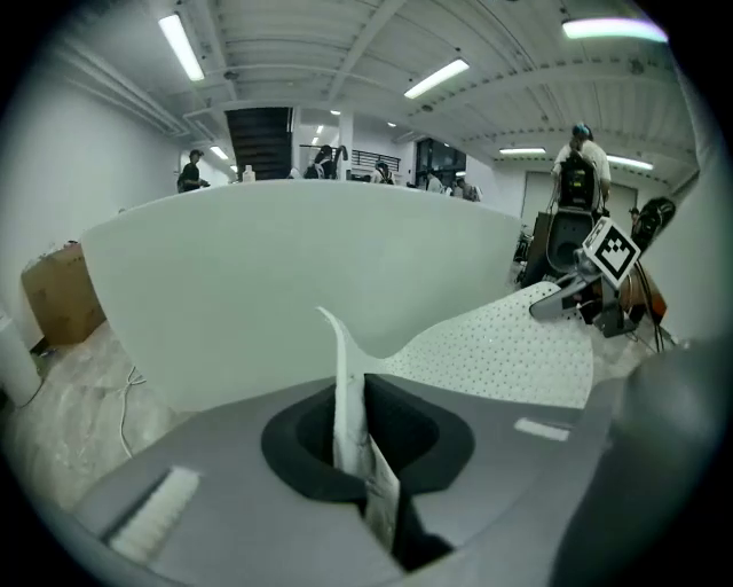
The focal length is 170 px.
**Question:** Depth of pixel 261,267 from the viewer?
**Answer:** 0.312 m

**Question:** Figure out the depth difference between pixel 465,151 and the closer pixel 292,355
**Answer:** 3.531 m

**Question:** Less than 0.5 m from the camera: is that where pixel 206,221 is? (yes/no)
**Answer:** yes

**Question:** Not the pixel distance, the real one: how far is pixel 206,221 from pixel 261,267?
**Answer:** 0.138 m

